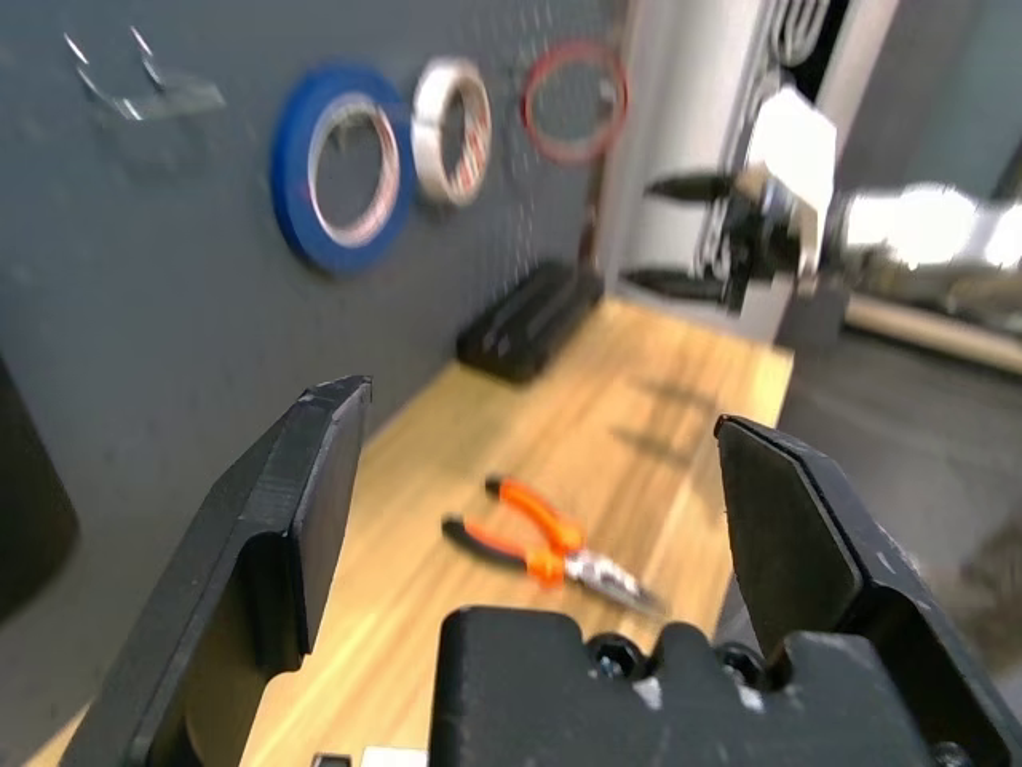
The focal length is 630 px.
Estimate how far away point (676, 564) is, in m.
0.412
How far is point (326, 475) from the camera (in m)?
0.096
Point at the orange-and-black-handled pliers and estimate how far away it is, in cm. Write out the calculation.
Position in the image: (566, 558)
Endpoints: (545, 583), (577, 524)
Span in the image = sqrt((577 - 545)^2 + (583 - 524)^2) = 67 px
True span ≈ 4.5 cm
Distance from the camera = focal length * true span / span in the image = 630 * 4.5 / 67 = 42.3 cm
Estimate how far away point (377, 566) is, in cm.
42.3
